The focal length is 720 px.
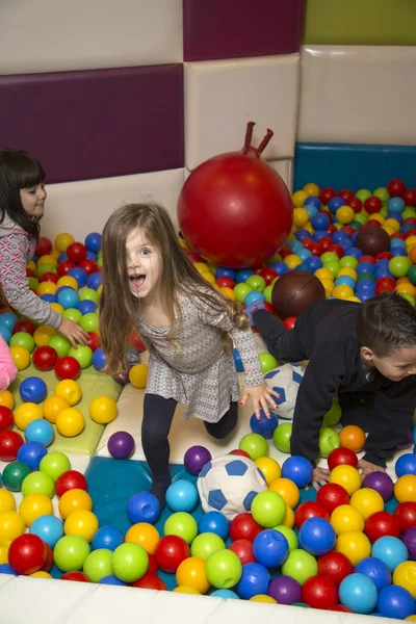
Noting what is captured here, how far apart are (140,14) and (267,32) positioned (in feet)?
1.65

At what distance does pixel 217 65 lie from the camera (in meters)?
2.72

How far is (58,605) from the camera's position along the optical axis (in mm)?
1256

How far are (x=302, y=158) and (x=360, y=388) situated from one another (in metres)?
1.70

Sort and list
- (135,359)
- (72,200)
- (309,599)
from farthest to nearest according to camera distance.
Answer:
1. (72,200)
2. (135,359)
3. (309,599)

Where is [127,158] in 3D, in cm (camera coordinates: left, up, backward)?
(32, 61, -284)

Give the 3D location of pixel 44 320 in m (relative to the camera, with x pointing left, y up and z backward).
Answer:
(0.52, -0.03, -2.28)

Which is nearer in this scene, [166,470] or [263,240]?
[166,470]

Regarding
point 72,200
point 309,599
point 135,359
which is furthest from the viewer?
point 72,200

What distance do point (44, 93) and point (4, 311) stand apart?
803 mm

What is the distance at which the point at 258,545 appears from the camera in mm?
1586

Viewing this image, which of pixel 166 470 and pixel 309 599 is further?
pixel 166 470

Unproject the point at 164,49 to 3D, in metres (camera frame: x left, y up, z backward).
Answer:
(0.16, 0.99, -2.71)

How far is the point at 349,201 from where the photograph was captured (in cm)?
326

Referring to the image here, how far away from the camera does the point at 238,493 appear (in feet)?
5.60

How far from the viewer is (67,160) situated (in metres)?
2.74

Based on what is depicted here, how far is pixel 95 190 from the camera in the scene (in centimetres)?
285

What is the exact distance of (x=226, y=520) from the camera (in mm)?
1715

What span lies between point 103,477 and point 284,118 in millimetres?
1713

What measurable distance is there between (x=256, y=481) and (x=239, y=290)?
102 cm

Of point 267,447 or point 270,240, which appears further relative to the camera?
point 270,240

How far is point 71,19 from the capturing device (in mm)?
2523

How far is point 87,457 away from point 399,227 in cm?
183
